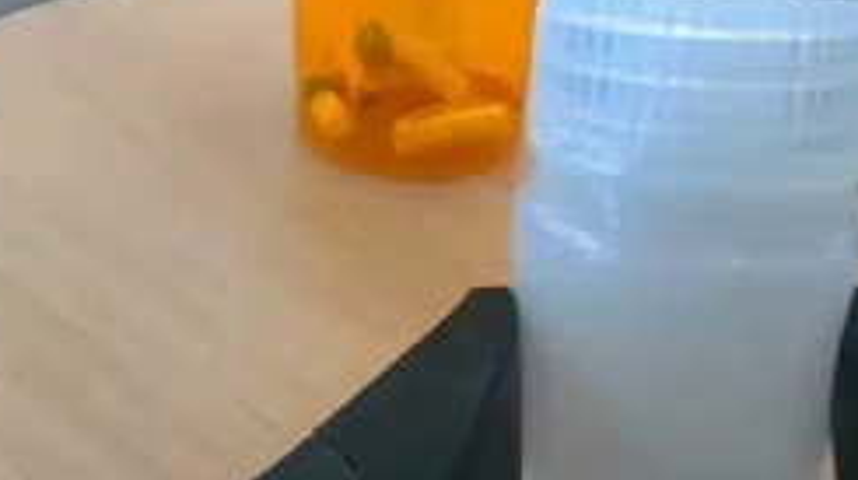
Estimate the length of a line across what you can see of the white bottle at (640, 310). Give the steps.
True span ≈ 2.8 cm
Edge pixels: (521, 298), (838, 332)
Apparent span = √((838 − 521)² + (332 − 298)²) = 319 px
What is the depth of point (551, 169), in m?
0.10
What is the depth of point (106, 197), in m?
0.16
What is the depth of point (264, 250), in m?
0.16
